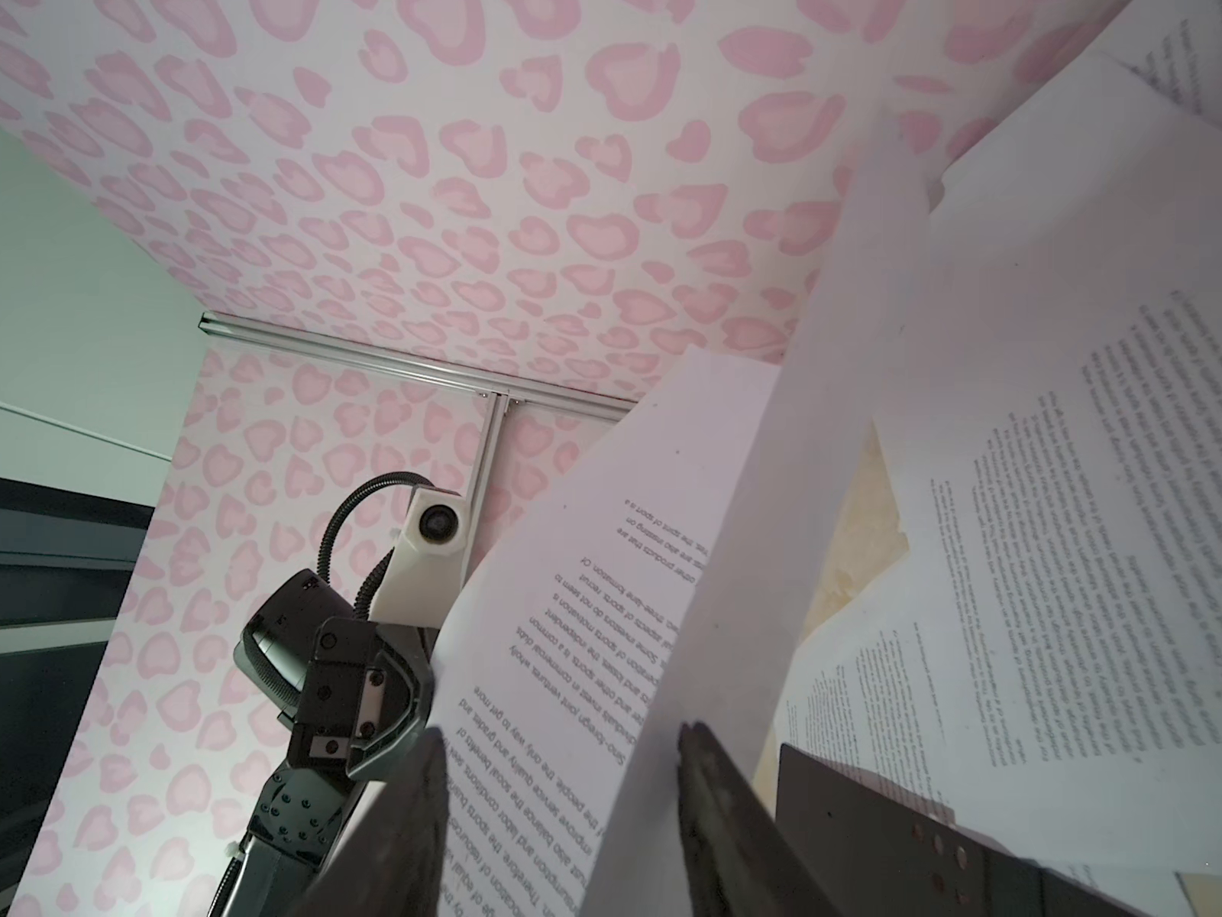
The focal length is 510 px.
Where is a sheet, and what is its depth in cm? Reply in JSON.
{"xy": [1091, 415], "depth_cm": 22.0}
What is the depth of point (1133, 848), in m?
0.174
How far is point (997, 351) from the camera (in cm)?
28.0
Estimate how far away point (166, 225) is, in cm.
69.2
